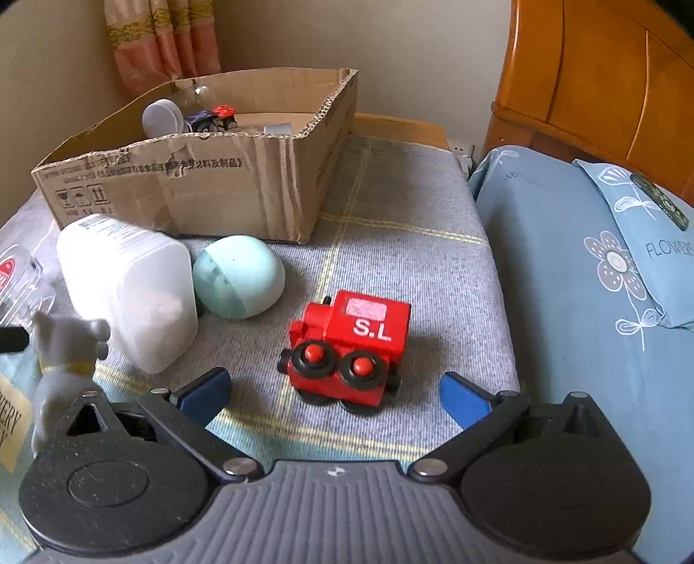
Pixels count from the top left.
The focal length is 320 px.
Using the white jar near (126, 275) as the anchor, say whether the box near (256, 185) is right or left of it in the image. Right
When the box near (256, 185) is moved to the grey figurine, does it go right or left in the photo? Left
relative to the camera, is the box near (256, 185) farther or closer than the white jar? Farther
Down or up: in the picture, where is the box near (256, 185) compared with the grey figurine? Up
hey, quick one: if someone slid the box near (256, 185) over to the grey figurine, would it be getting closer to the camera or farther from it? Closer
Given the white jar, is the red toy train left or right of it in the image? Right
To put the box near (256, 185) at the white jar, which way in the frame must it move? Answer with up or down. Down
